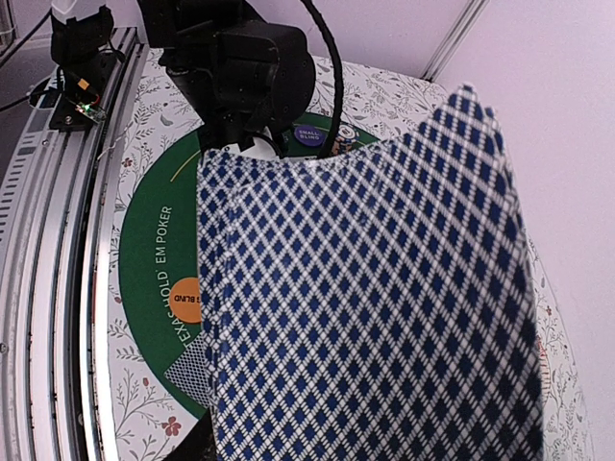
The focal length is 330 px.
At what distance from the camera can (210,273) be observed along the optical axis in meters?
0.069

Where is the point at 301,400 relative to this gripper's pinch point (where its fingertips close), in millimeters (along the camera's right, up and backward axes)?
(-3, 21, 40)

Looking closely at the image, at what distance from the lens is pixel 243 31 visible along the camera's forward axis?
19.4cm

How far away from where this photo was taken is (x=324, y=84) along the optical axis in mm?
577

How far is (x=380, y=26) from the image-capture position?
0.649 m

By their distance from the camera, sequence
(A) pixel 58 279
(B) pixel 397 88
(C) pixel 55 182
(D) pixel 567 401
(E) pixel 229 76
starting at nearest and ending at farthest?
(E) pixel 229 76
(A) pixel 58 279
(C) pixel 55 182
(D) pixel 567 401
(B) pixel 397 88

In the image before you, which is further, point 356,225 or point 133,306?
point 133,306

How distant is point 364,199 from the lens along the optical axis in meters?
0.061

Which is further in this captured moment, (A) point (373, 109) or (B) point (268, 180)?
(A) point (373, 109)

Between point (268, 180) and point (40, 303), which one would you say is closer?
point (268, 180)

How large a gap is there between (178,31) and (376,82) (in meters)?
0.540

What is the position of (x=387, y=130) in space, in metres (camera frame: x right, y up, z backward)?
(0.142, 0.178, -0.564)

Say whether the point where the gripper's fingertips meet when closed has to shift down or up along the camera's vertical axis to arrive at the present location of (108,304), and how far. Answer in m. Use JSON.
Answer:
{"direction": "down", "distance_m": 0.025}

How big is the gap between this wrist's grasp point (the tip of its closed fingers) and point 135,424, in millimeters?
251

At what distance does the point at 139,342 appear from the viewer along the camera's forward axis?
27.5 cm

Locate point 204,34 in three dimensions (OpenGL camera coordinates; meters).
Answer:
(-0.077, 0.143, -0.203)

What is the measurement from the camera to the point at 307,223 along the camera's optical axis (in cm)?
6.5

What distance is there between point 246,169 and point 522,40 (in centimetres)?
74.3

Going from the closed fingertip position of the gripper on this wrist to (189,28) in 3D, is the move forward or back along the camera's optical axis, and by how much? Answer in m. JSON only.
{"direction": "forward", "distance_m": 0.107}

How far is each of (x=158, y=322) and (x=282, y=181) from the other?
0.926ft

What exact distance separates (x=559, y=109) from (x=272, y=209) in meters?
0.660

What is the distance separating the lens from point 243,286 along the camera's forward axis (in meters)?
0.066

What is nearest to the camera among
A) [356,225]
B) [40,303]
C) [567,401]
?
[356,225]

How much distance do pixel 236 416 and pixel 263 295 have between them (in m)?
0.026

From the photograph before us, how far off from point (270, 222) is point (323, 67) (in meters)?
0.636

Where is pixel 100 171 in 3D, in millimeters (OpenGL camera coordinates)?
(-265, 72, -354)

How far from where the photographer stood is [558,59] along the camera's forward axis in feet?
1.449
